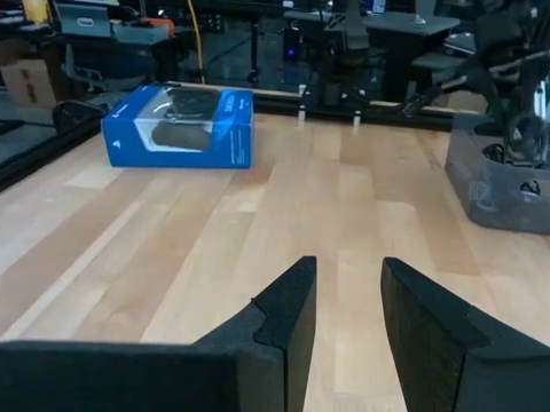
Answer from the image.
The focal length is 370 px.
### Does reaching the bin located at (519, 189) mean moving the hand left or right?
right

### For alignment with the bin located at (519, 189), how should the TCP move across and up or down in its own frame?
21.1 centimeters right, then 6.2 centimeters down

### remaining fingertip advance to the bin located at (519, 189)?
29.1 centimeters

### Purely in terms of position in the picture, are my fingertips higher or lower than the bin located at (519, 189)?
lower

